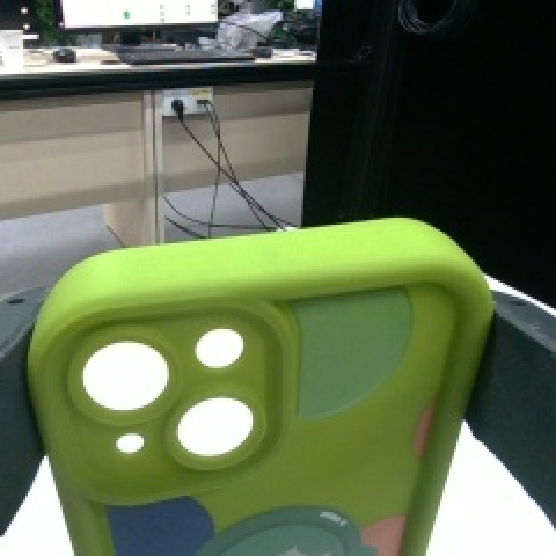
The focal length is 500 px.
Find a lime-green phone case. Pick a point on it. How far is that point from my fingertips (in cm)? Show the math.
Where the fingertips would meet: at (259, 312), depth: about 11.4 cm
Lime-green phone case: at (253, 364), depth: about 8.2 cm
Ahead = object depth - fingertip depth = 8.2 - 11.4 = -3.2 cm
Right of the fingertips: about -0.4 cm
Down from the fingertips: about 0.7 cm
Distance = sqrt(ahead^2 + right^2 + down^2) = sqrt((-3.2)^2 + (-0.4)^2 + 0.7^2) = 3.3 cm
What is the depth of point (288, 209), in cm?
239.6
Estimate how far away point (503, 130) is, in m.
1.11
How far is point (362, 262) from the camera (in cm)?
7.8
